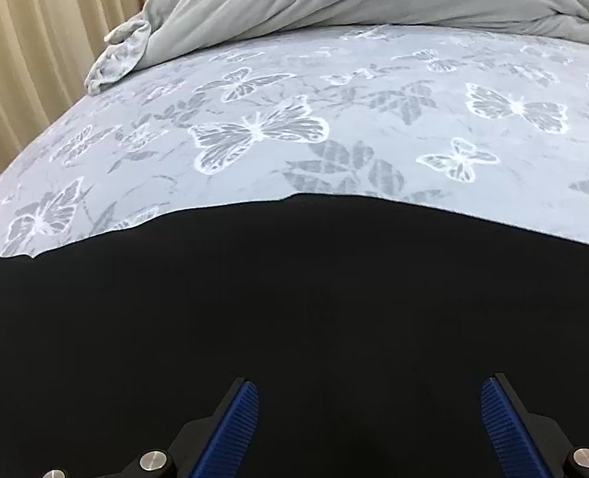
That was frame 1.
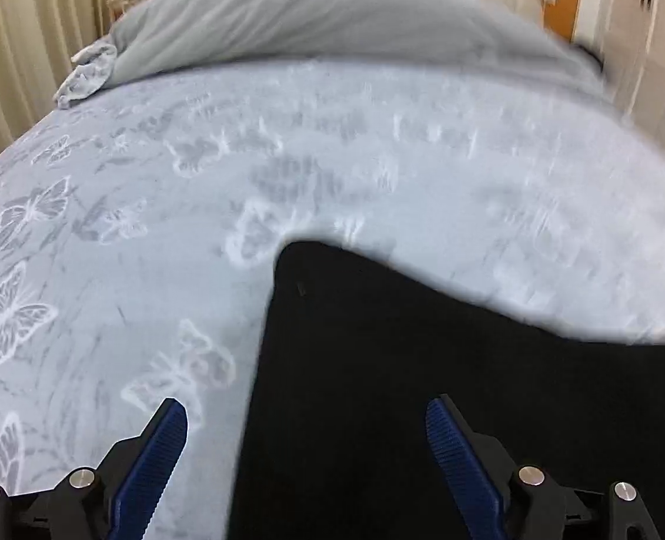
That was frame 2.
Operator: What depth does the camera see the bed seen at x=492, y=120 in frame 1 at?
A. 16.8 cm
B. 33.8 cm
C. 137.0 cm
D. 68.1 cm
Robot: B. 33.8 cm
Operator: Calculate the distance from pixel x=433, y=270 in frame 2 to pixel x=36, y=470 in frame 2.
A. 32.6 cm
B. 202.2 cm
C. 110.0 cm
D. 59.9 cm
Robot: A. 32.6 cm
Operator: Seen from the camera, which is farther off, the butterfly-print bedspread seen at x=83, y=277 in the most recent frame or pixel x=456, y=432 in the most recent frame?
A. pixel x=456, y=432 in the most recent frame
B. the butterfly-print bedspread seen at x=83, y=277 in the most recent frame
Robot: B. the butterfly-print bedspread seen at x=83, y=277 in the most recent frame
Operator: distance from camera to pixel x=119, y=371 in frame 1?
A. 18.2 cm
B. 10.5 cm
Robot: A. 18.2 cm
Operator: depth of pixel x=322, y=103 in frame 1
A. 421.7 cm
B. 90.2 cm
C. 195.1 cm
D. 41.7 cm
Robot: D. 41.7 cm
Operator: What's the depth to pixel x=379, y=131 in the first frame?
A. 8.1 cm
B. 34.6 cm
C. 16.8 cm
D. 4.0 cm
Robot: B. 34.6 cm
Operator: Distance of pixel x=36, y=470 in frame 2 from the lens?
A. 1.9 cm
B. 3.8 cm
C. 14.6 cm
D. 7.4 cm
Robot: C. 14.6 cm
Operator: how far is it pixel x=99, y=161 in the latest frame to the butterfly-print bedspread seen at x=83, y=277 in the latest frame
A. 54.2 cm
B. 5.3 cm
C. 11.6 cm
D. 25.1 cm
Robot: D. 25.1 cm
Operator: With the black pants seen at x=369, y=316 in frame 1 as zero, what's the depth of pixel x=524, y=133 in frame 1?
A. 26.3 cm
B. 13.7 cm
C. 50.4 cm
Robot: B. 13.7 cm
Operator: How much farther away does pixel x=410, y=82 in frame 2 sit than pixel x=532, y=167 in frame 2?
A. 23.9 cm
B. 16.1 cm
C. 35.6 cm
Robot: A. 23.9 cm
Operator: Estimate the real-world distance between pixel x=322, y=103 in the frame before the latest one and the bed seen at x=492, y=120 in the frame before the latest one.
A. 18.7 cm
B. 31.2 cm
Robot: A. 18.7 cm
